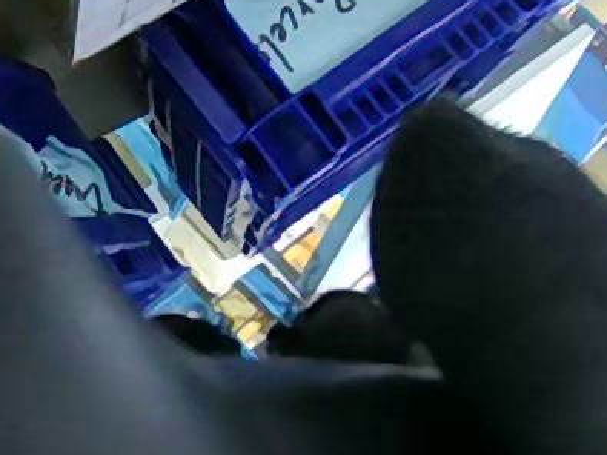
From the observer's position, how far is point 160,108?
18.93 inches

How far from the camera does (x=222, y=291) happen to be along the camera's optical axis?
0.68 m

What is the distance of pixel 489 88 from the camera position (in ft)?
3.25

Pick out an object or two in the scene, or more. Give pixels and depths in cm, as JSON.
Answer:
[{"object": "crate", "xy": [409, 25], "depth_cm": 45.2}]

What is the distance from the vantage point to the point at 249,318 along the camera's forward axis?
68.0 centimetres

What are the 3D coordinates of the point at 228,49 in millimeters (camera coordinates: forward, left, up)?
(433, 40, 89)

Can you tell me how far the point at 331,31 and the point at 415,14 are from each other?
42mm

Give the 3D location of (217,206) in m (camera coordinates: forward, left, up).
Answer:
(0.559, 0.058, 0.013)

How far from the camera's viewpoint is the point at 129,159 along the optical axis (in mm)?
691

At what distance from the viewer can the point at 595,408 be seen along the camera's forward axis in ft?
0.22

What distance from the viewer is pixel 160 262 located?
1.327ft

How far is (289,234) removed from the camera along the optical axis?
2.407 feet
